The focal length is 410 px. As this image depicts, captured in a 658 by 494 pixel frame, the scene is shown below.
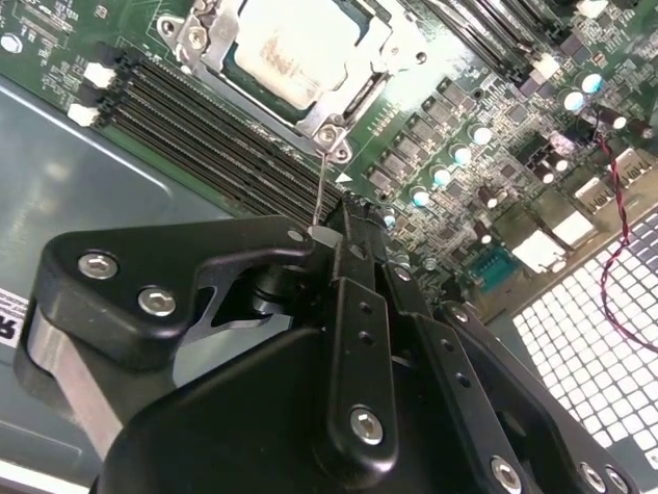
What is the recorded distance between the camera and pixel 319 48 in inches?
6.70

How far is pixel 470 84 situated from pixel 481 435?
6.33 inches

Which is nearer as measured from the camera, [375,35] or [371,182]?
[375,35]

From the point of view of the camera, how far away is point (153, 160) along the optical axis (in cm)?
20.4

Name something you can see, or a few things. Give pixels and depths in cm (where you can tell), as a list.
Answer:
- cpu cover [361,91]: 18.2 cm
- thin wire cpu locking lever [321,187]

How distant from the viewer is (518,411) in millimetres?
95

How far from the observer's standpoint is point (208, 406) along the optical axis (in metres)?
0.06

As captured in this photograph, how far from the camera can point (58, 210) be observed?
0.21 meters

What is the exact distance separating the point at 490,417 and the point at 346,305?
3.5 centimetres

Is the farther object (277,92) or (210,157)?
(210,157)

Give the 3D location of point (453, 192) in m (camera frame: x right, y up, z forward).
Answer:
(0.065, 0.028, 0.214)

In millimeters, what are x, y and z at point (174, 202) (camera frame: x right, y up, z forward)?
(-78, 22, 205)

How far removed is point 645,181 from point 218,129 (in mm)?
201

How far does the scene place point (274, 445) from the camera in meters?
0.06

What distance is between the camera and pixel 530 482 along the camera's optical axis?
6.6 cm

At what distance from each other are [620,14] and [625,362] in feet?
0.47

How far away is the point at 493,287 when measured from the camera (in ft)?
0.77

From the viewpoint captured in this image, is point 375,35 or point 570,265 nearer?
point 375,35
